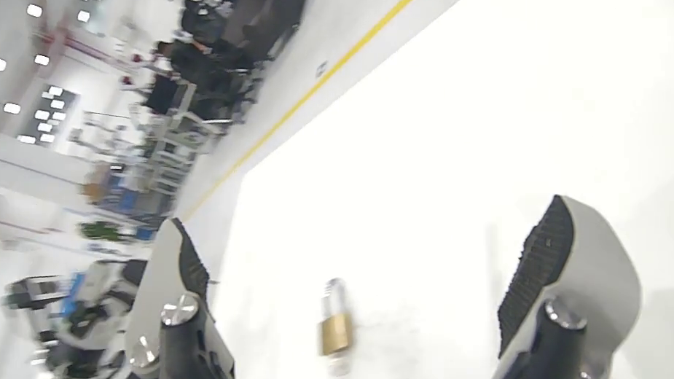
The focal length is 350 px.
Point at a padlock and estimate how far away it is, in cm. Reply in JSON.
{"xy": [337, 321], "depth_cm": 33.4}
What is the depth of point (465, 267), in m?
0.245
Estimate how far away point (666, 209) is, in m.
0.162
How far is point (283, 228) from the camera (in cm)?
54.0
